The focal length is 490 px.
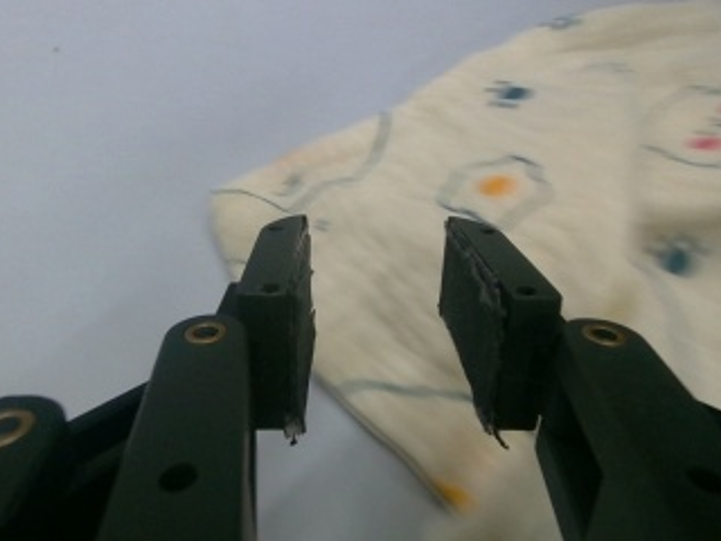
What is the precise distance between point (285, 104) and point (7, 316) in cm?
12.0

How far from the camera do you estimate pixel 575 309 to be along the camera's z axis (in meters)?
0.150

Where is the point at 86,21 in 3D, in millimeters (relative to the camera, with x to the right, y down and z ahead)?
(-114, -103, 198)

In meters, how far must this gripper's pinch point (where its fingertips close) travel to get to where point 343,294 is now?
0.048

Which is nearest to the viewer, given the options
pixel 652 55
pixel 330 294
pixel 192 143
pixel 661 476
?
pixel 661 476

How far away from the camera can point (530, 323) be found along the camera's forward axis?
80mm

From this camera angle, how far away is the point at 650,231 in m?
0.171

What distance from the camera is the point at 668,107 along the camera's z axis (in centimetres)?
19.1

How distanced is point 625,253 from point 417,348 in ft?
0.254

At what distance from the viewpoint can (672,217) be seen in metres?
0.170

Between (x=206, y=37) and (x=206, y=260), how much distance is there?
0.104m

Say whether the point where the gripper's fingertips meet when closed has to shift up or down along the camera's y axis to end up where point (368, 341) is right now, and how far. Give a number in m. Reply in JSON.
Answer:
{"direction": "down", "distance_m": 0.020}

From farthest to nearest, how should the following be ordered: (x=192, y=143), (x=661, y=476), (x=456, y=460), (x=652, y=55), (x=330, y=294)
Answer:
(x=652, y=55)
(x=192, y=143)
(x=330, y=294)
(x=456, y=460)
(x=661, y=476)

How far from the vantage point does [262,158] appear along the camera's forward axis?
0.585 feet

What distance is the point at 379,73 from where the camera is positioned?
0.662 feet

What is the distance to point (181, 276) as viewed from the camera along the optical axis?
15.5 centimetres

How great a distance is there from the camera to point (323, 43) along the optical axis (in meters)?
0.206

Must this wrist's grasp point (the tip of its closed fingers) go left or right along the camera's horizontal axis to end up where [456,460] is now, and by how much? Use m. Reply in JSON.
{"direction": "right", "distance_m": 0.020}

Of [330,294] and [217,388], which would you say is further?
[330,294]

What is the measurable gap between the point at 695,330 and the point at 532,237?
0.062 metres

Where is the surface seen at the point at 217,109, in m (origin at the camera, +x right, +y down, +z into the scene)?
(-0.055, -0.062, 0.186)

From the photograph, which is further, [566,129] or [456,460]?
[566,129]

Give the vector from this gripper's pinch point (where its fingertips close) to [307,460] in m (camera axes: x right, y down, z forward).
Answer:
(-0.021, 0.051, 0.024)

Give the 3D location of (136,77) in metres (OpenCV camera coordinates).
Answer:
(-0.088, -0.076, 0.188)

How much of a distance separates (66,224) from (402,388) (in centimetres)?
12.2

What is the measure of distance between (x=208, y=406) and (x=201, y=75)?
16.9 cm

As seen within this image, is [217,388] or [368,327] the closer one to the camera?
[217,388]
